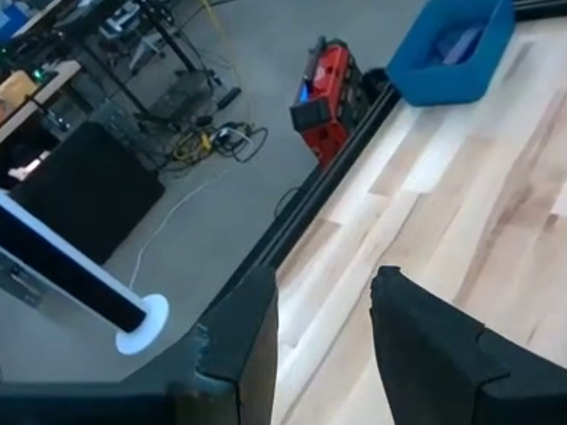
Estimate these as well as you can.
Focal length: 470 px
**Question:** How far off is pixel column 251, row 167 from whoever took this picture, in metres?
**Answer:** 2.52

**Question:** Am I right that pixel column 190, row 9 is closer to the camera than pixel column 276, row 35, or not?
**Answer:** no

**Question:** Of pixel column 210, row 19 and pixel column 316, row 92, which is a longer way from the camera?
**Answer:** pixel column 210, row 19

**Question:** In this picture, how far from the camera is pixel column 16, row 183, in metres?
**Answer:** 2.63

